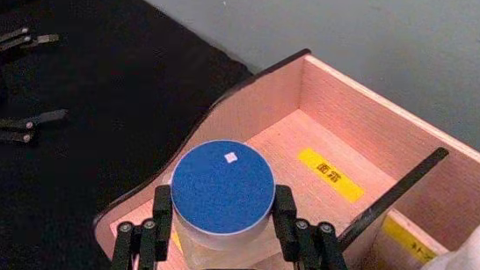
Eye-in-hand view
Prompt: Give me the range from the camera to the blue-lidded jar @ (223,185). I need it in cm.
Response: 15.1 centimeters

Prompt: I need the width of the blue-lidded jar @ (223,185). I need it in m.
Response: 0.044 meters

